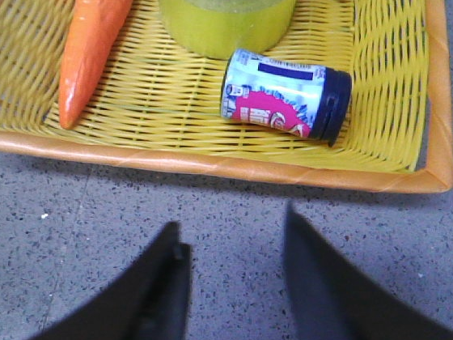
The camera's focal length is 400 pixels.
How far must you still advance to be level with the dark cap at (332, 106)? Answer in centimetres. Approximately 13.7 cm
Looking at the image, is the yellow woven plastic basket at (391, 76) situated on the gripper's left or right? Right
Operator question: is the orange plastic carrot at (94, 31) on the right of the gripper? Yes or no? No
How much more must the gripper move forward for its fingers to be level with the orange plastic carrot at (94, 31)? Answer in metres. Approximately 0.197 m
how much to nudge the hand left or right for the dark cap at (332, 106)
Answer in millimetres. Right: 60 mm
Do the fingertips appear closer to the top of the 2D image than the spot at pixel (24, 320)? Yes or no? Yes
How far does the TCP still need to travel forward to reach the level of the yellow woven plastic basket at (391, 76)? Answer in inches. Approximately 6.7 in
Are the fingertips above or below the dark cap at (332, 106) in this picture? Below
